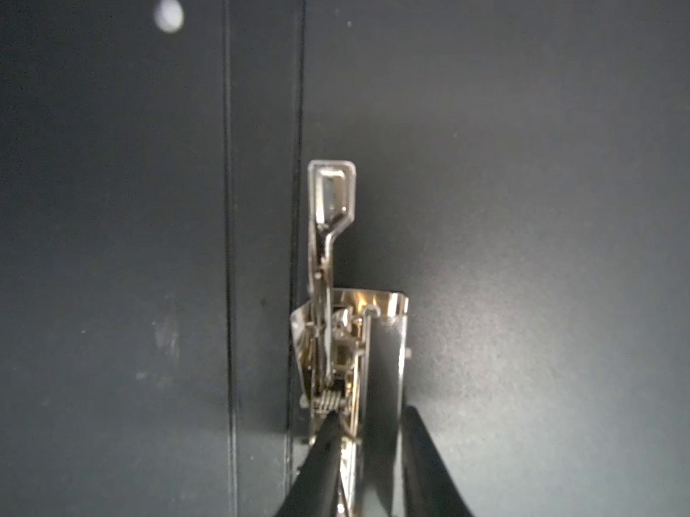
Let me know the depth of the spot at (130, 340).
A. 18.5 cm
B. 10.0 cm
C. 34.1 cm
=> B.
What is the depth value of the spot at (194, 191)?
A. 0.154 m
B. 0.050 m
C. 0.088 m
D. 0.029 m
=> C.
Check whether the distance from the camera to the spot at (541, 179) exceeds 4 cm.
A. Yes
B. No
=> A.
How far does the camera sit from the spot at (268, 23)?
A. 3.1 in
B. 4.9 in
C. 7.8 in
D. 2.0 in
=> A.
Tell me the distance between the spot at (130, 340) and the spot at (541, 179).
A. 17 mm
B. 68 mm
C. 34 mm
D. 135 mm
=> D.
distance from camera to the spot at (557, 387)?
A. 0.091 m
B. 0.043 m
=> A.
